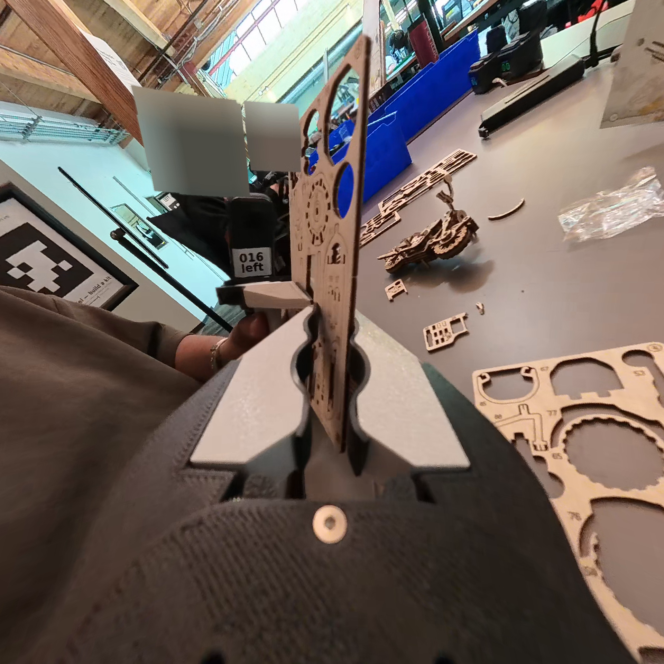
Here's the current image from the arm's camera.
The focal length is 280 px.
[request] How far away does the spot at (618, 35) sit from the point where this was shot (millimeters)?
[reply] About 410 millimeters.
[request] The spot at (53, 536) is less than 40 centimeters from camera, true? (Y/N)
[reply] Y.
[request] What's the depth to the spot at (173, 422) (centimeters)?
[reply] About 7.3 centimeters.
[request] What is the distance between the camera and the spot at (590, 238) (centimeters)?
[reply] About 21.0 centimeters.
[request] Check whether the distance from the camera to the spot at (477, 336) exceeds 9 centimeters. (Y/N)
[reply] Y.
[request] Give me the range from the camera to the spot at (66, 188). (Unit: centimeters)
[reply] About 349.0 centimeters.
